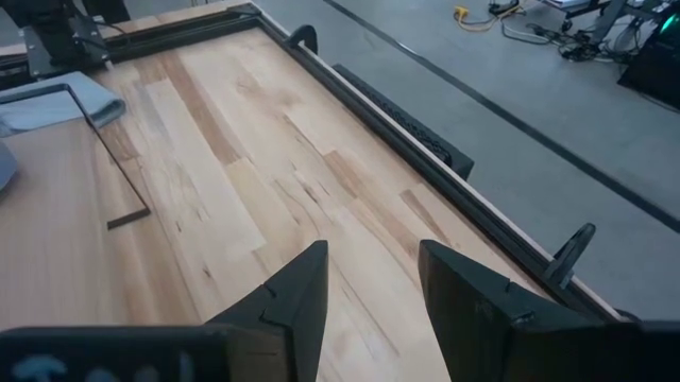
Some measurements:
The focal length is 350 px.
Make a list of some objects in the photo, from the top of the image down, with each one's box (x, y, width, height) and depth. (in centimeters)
black metal bracket: [285, 24, 33, 30]; 69.3 cm
wooden board: [40, 30, 503, 351]; 49.6 cm
black metal bracket: [333, 64, 141, 116]; 88.0 cm
gray cloth: [0, 72, 125, 65]; 53.8 cm
wooden board: [0, 122, 125, 207]; 21.9 cm
black metal bracket: [543, 223, 53, 66]; 35.9 cm

